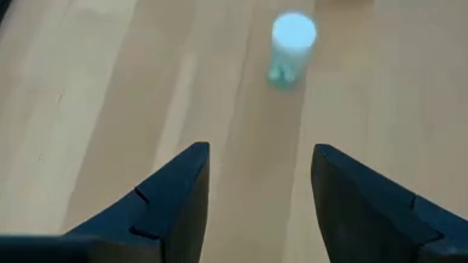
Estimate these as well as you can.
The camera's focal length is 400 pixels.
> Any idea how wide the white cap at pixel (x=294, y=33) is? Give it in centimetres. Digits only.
2.6
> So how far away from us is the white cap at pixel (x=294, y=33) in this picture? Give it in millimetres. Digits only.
238
